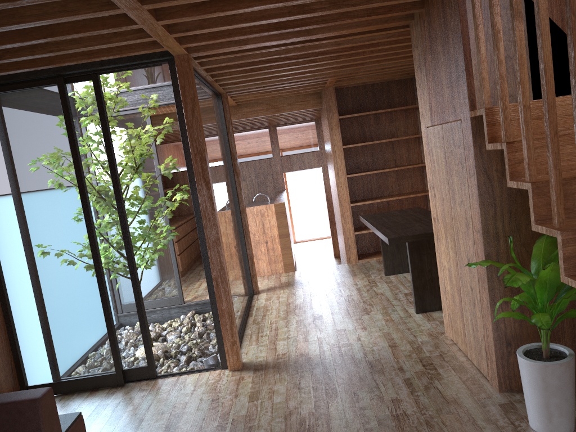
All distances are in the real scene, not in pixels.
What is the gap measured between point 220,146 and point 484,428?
11.4ft

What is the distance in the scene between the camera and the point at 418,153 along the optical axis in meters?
6.82

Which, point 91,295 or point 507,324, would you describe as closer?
point 507,324

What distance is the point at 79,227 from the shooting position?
3590 millimetres

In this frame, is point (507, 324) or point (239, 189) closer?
point (507, 324)

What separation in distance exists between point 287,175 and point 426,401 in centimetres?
858

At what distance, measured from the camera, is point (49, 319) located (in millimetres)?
3670

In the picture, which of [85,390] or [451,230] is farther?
[85,390]

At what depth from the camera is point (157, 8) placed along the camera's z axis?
2.61 m

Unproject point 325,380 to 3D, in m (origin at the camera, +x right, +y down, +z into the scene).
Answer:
(0.19, 1.08, 3.32)

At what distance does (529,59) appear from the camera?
3736 mm

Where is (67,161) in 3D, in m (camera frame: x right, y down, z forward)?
(-1.62, -0.40, 3.53)

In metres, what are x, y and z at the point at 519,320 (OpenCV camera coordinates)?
(1.25, 0.57, 2.80)

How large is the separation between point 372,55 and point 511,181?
9.35 feet

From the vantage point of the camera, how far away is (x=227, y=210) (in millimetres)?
4809

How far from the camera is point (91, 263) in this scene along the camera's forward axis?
3623 mm

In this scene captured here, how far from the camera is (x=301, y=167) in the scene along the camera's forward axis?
893 centimetres

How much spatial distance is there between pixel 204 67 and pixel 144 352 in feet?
7.39

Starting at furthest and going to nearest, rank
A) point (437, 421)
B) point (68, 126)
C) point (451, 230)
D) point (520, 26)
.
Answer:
point (68, 126) > point (451, 230) > point (437, 421) > point (520, 26)

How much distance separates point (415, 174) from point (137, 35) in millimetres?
4744

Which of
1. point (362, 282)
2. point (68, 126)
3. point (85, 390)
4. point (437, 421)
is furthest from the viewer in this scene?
point (362, 282)

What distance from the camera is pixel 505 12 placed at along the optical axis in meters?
3.55

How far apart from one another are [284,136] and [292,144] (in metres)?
0.20
